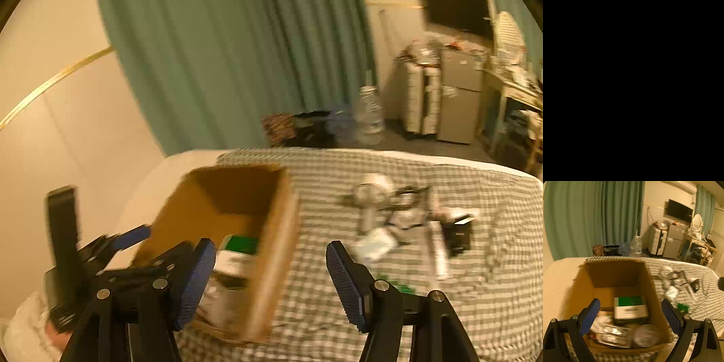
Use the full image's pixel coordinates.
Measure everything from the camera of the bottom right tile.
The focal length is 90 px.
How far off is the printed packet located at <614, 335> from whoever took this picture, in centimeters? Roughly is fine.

20 cm.

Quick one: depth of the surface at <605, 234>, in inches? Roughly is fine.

73 in.

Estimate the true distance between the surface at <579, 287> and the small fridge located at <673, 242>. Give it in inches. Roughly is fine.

73 in.

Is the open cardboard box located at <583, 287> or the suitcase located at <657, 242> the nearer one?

The open cardboard box.

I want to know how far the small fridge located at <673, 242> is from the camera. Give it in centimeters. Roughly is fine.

162 cm.

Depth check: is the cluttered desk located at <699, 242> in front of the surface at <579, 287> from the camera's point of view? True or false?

False.

